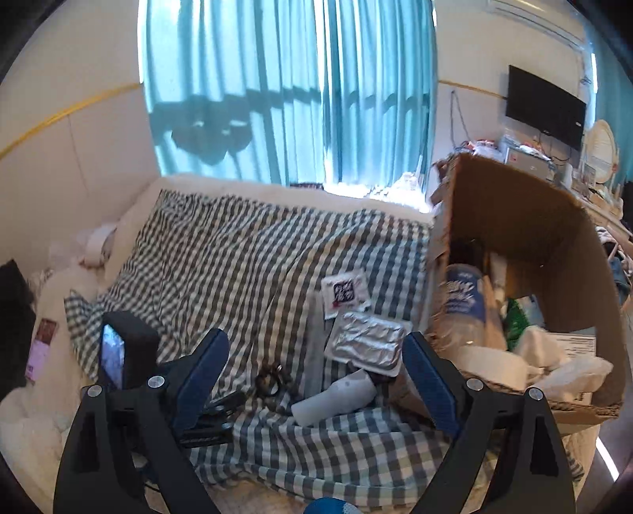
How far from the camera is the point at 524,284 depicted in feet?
0.88

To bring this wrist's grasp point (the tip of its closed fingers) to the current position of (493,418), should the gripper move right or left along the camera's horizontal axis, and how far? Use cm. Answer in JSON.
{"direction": "right", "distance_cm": 5.3}

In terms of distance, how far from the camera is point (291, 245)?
16.62 inches

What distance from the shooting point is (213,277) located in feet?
1.36

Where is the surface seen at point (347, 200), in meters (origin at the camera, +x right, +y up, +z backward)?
(0.073, 0.149, -0.548)

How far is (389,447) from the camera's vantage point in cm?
16.1

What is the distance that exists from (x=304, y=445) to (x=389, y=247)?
299mm

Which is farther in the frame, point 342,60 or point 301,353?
point 342,60

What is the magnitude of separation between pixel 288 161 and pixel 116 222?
1284 millimetres

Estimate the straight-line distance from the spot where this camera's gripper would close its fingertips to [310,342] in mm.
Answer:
210

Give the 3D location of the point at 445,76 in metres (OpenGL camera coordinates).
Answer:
(0.966, 1.403, -1.205)

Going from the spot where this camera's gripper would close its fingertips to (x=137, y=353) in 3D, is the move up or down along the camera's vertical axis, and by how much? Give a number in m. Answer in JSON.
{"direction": "down", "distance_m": 0.026}

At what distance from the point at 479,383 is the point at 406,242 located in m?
0.34

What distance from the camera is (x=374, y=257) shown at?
1.168 ft

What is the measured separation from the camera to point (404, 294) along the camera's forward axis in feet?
1.00

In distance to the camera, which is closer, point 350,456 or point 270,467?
point 350,456

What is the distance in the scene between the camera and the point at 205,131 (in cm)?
97.5

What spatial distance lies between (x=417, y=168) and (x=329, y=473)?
213.3 centimetres

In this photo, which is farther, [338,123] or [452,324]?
[338,123]

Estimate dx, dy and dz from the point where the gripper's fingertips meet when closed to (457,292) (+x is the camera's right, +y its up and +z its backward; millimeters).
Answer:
(123, 13, -58)

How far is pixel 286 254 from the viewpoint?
41.3 cm

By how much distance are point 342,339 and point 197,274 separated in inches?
11.94

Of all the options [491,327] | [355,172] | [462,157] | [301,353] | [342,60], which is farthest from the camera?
[355,172]

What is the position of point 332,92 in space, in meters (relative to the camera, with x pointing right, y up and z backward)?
(0.148, 1.489, -1.720)

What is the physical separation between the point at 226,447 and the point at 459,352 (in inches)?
10.29

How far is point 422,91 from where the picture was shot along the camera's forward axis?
1429 mm

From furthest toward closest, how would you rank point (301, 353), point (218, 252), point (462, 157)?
point (218, 252) → point (301, 353) → point (462, 157)
